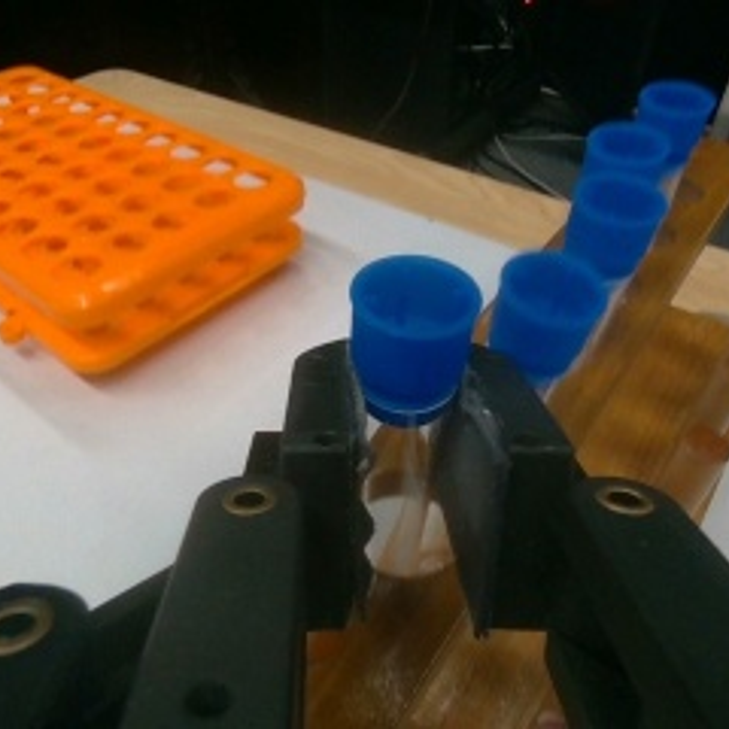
Given the blue cap located at (417, 296) and the orange rack located at (98, 217), the object that is smaller in reality is the blue cap.
In distance from the camera, the blue cap located at (417, 296) compared with the orange rack located at (98, 217) is closer.
Carrying the blue cap located at (417, 296) to the orange rack located at (98, 217) means a horizontal move to the left in the frame.
